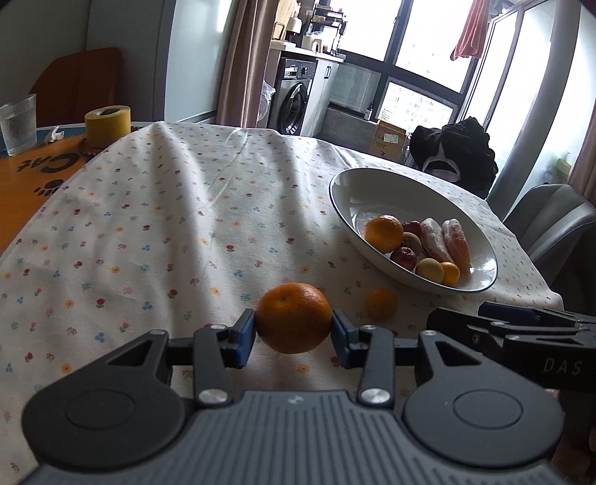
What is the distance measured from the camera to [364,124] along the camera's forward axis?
8.110 ft

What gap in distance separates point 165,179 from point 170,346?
246mm

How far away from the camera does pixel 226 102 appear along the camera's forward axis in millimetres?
1038

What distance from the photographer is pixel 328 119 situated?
262.1cm

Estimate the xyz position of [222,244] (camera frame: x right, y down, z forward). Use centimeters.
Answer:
(-6.0, -0.3, 23.1)

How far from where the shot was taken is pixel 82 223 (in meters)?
0.207

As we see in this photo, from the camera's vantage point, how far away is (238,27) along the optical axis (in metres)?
0.832

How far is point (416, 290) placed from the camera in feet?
0.789

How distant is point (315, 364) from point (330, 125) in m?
2.843

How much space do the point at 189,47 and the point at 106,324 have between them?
94.9 centimetres

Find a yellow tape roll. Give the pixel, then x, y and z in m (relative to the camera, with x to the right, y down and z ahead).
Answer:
(108,125), at (-0.280, -0.186, 0.319)

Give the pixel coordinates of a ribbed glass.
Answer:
(18, 123)

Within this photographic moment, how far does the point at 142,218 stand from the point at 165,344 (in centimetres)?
19.0

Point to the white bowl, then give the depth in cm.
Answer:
(346, 187), 30.2 cm

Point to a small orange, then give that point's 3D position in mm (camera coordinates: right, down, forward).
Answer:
(381, 304), at (65, 42, 198)

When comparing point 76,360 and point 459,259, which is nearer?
point 76,360

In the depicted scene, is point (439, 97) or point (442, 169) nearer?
point (442, 169)

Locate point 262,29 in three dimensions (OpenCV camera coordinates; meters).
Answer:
(-0.135, -0.950, 0.917)

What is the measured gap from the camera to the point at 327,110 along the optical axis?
2.563 m

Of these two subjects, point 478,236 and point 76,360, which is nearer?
point 76,360

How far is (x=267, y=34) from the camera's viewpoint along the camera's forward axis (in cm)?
94.4
